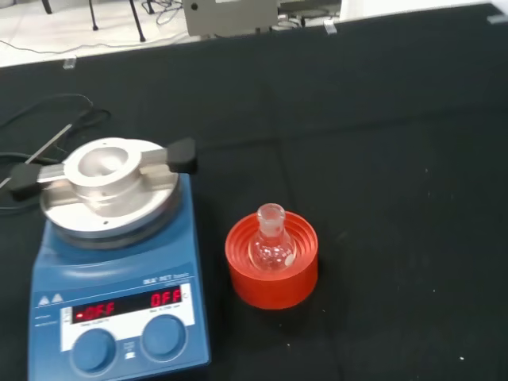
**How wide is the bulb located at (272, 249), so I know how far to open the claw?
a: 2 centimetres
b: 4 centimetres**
b

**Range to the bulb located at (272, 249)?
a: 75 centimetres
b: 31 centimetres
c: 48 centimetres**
c

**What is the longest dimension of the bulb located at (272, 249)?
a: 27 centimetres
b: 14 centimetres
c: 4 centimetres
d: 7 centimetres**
d

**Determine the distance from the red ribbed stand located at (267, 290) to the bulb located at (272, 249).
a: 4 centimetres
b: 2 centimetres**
a

